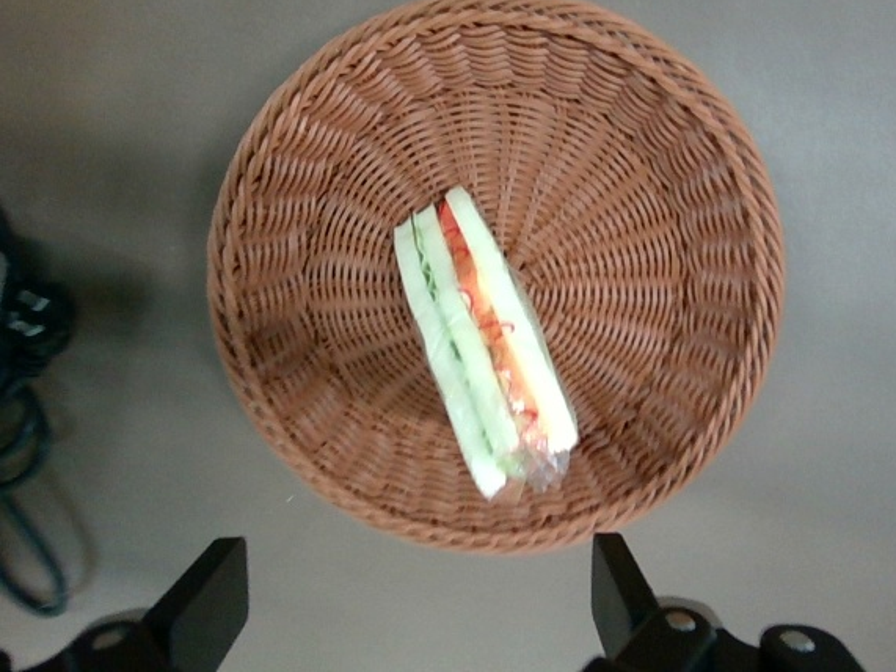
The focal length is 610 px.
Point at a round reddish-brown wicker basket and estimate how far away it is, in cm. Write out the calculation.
Pixel: (659, 154)
Opposite edges: (297, 71), (698, 471)
Size in the image = sqrt((698 - 297)^2 + (471 - 71)^2) = 566 px
True size ≈ 28.9 cm
Distance = focal length * true size / size in the image = 610 * 28.9 / 566 = 31.1 cm
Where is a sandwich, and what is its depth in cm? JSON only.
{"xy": [479, 344], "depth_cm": 27.6}
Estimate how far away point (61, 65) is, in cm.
33.0
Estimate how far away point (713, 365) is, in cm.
33.9
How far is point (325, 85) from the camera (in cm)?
28.7
